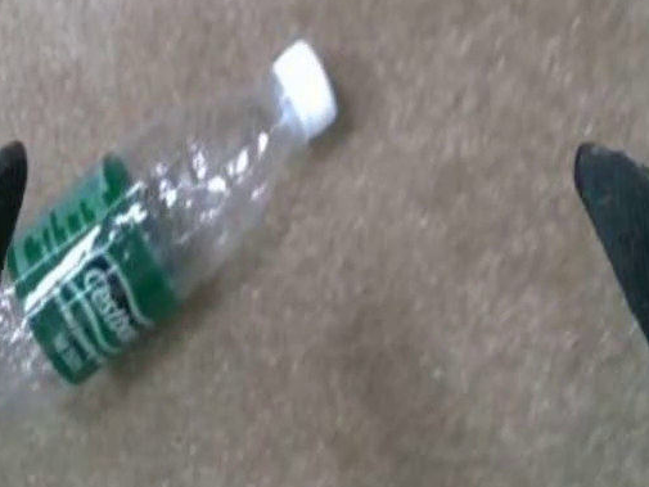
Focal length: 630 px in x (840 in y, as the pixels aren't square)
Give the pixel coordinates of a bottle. x=142, y=258
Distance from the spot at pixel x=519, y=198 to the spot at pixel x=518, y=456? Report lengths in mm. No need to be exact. Somewhere around 85 millimetres.
